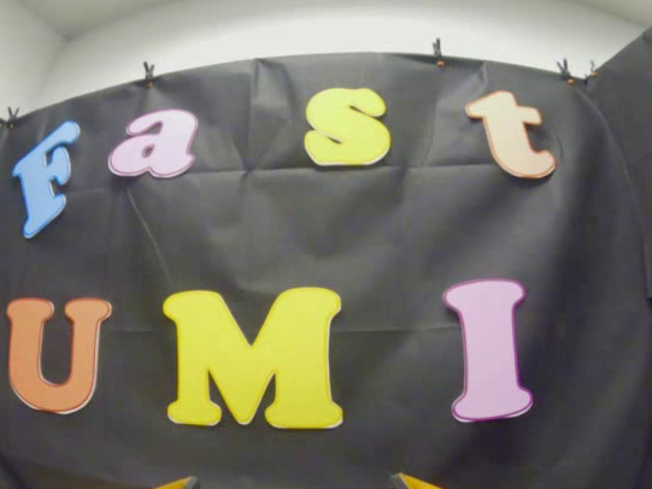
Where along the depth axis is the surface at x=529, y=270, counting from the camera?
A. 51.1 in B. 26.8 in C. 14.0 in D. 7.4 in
B. 26.8 in
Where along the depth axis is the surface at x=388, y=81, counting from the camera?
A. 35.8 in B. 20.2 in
A. 35.8 in
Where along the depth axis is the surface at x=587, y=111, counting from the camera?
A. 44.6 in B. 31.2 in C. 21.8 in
B. 31.2 in
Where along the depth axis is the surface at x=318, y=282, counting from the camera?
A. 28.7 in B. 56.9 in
A. 28.7 in
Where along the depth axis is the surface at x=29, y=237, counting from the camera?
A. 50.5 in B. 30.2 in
B. 30.2 in
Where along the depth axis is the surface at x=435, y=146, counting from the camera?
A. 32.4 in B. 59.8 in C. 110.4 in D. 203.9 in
A. 32.4 in
